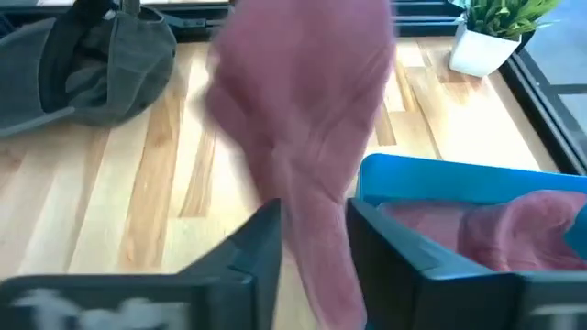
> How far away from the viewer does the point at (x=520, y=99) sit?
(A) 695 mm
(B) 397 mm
B
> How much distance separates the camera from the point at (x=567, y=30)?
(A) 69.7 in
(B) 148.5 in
A
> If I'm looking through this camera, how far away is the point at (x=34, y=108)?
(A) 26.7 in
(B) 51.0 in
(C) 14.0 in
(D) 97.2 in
C
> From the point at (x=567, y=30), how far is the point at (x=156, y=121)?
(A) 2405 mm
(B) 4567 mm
A
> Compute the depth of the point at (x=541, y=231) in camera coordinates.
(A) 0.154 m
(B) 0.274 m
B
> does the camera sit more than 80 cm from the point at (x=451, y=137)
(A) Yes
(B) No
B
